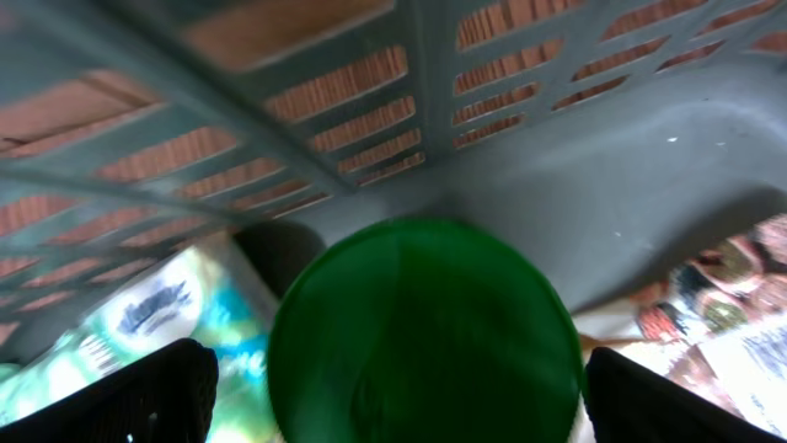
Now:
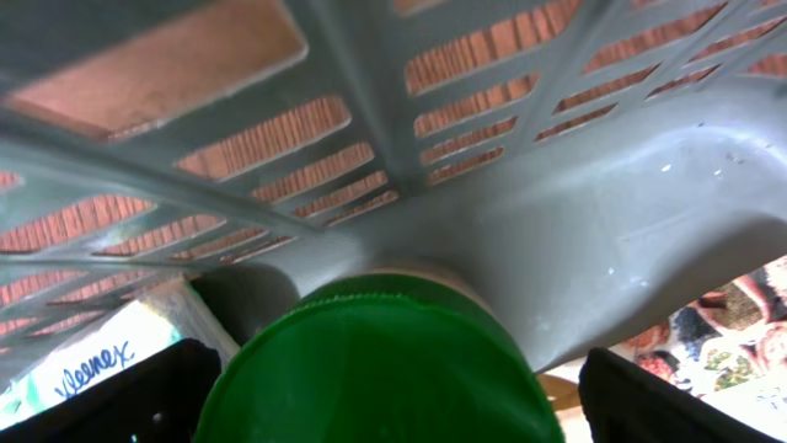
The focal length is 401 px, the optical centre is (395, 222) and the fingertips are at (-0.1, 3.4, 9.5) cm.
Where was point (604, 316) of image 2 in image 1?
[610, 276]
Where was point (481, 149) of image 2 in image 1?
[504, 114]
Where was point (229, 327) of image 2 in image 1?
[267, 279]
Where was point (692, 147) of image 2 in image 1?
[698, 120]
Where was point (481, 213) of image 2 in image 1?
[497, 179]
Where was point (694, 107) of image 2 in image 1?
[700, 83]
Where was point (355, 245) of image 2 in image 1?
[383, 206]
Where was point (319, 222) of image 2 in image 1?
[354, 180]
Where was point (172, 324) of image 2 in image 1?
[221, 270]
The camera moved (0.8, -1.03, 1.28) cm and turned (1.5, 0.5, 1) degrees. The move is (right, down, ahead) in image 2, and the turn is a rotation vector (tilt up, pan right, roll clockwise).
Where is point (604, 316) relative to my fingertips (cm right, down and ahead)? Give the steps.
In image 1: (610, 276)
Lens distortion: small
Corrected for the turn = (610, 276) rotated by (-1.5, -0.5, -1) degrees = (607, 283)
Parallax in y = 283 - 316 = -33 px
Pixels from centre = 283 - 222 = 61 px
Depth = (focal length * move down - pixels from centre * move ahead) / parallax = (401 * (-1.03) - 61 * 1.28) / (-33) = (-413.03 - 78.08) / (-33) = -491.11 / (-33) = 14.9 cm
Right of the camera = (x - centre x) * depth / focal length = (604 - 395) * 14.9 / 401 = 7.8 cm
Down from the camera = (y - centre y) * depth / focal length = (316 - 222) * 14.9 / 401 = 3.5 cm
Offset = (right, down, depth) - fingertips = (7.8, 3.5, 14.9) - (-0.1, 3.4, 9.5) = (7.9, 0.1, 5.4) cm
If I closed now, would that point be between the fingertips? no
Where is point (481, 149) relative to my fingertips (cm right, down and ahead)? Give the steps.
In image 1: (504, 114)
Lens distortion: small
Corrected for the turn = (504, 114) rotated by (-1.5, -0.5, -1) degrees = (498, 124)
Parallax in y = 124 - 149 = -25 px
Pixels from centre = 124 - 222 = -98 px
Depth = (focal length * move down - pixels from centre * move ahead) / parallax = (401 * (-1.03) - (-98) * 1.28) / (-25) = (-413.03 - (-125.44)) / (-25) = -287.59 / (-25) = 11.5 cm
Right of the camera = (x - centre x) * depth / focal length = (481 - 395) * 11.5 / 401 = 2.5 cm
Down from the camera = (y - centre y) * depth / focal length = (149 - 222) * 11.5 / 401 = -2.1 cm
Offset = (right, down, depth) - fingertips = (2.5, -2.1, 11.5) - (-0.1, 3.4, 9.5) = (2.6, -5.5, 2.0) cm
If I closed now, would that point be between the fingertips? no
